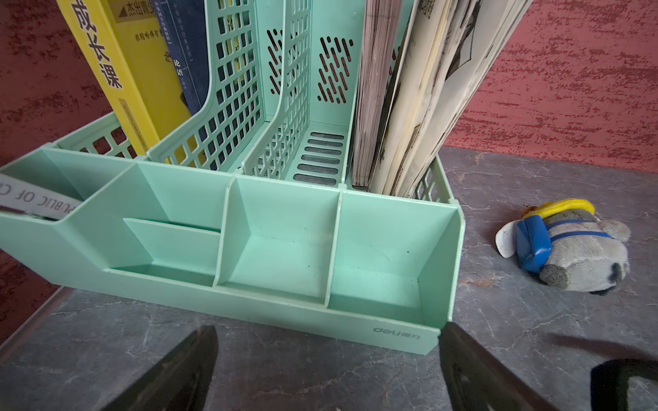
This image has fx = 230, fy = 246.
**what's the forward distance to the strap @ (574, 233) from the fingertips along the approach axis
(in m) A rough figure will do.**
Approx. 0.11 m.

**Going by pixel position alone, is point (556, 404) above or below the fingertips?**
Point (556, 404) appears below the fingertips in the frame.

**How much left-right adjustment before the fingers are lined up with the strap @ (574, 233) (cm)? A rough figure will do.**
Probably 22 cm right.

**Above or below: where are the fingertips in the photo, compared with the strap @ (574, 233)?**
In the photo, the fingertips are below the strap @ (574, 233).

